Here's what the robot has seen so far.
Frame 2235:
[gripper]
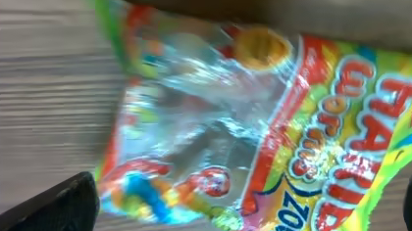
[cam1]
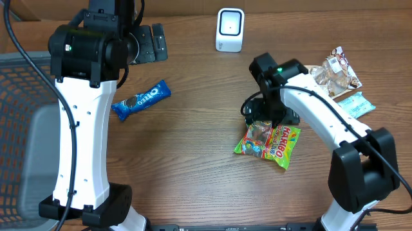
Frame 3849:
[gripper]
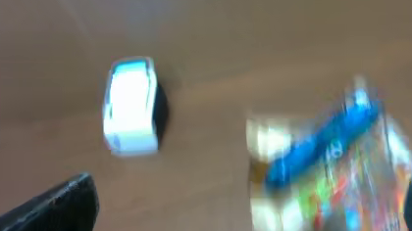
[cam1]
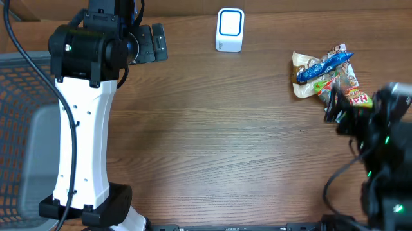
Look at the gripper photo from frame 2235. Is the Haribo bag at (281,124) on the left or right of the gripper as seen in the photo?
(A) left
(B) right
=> B
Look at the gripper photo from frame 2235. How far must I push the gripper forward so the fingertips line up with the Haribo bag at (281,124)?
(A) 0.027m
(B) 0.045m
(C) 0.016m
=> B
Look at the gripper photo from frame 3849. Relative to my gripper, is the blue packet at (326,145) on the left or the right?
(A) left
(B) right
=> B
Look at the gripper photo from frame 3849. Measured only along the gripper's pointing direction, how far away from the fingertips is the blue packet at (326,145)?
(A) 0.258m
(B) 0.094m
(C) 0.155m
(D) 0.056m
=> A
